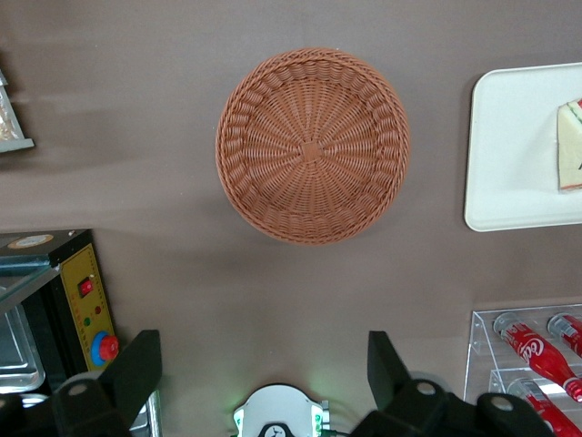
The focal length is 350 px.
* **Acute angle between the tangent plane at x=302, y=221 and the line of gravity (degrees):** 42
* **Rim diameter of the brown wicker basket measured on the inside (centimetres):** 27.5
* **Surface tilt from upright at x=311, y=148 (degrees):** 90
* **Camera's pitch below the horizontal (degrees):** 73
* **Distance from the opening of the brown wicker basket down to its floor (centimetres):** 4.8
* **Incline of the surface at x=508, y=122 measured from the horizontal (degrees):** 0
